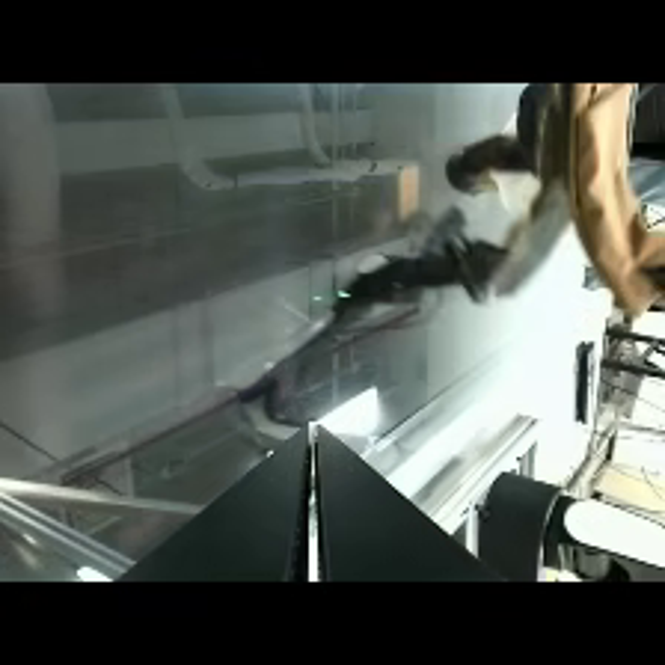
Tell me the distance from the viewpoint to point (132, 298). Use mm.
Roughly 359 mm from the viewpoint.

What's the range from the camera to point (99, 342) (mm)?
348 mm or so.

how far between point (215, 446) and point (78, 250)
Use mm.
They're about 158 mm apart.

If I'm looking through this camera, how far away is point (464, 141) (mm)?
The camera is 634 mm from point (464, 141).

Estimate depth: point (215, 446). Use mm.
That's 435 mm.

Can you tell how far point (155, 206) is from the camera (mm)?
The depth is 360 mm.

